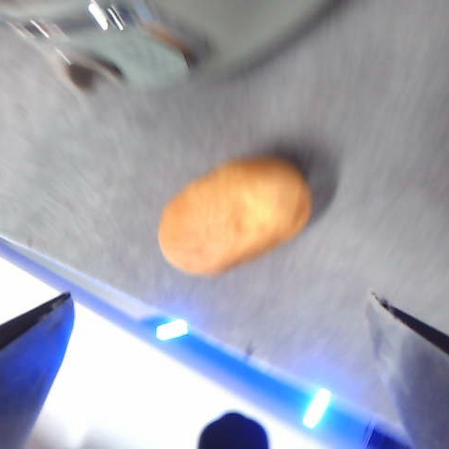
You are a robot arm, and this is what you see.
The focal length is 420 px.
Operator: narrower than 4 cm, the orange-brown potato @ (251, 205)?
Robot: nope
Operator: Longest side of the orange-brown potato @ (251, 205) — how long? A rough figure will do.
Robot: approximately 9 cm
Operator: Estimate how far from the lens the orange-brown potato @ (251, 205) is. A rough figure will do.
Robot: approximately 23 cm
